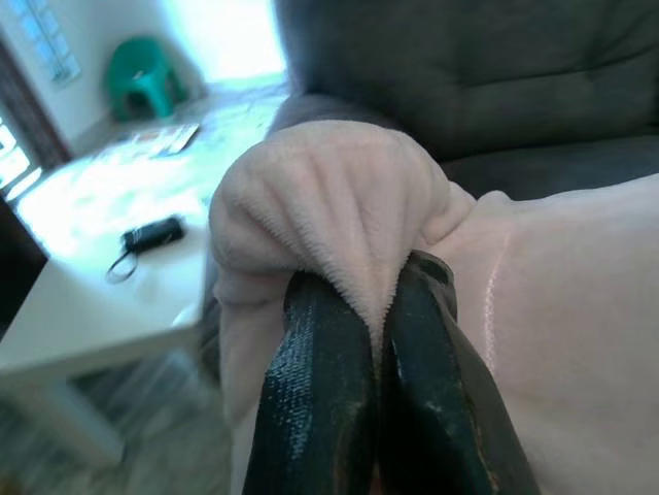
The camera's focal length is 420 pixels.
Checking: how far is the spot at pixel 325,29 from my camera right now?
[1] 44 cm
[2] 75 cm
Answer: [2] 75 cm
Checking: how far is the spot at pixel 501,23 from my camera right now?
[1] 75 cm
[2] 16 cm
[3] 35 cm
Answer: [1] 75 cm
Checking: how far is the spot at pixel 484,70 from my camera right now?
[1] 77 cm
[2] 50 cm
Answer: [1] 77 cm
